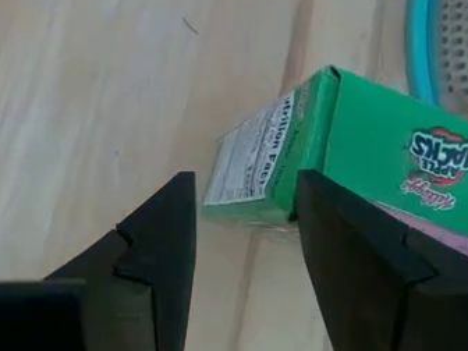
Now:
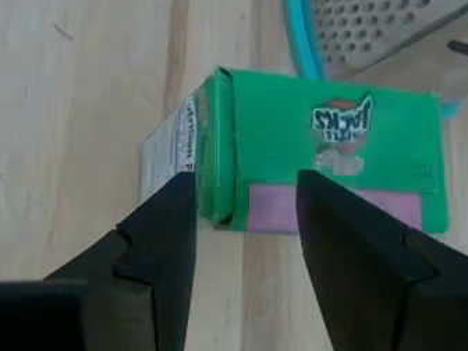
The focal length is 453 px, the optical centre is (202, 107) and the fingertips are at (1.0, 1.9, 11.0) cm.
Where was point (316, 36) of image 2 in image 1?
[439, 64]
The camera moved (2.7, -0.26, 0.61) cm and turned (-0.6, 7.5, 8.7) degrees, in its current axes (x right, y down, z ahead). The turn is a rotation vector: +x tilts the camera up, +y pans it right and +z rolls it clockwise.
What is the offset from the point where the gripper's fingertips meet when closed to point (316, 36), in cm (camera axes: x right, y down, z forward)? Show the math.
Same point in image 1: (439, 64)
Lens distortion: small
Corrected for the turn = (439, 64) rotated by (0.6, -7.5, -8.7) degrees = (360, 33)
Parallax in x = 360 − 316 = 44 px
Pixels from centre = 360 − 202 = 158 px
Depth = (focal length × move right − pixels from centre × move ahead) ÷ parallax = (453 × 2.7 − 158 × 0.61) ÷ 44 = (1223.1 − 96.38) ÷ 44 = 1126.72 ÷ 44 = 25.6 cm
Right of the camera = (x − centre x) × depth ÷ focal length = (316 − 202) × 25.6 ÷ 453 = 6.4 cm
Down from the camera = (y − centre y) × depth ÷ focal length = (36 − 107) × 25.6 ÷ 453 = -4.0 cm
From the fingertips = (right, down, depth) − fingertips = (6.4, -4.0, 25.6) − (1.0, 1.9, 11.0) = (5.4, -5.9, 14.6) cm
If I closed now, would that point be between the fingertips? no
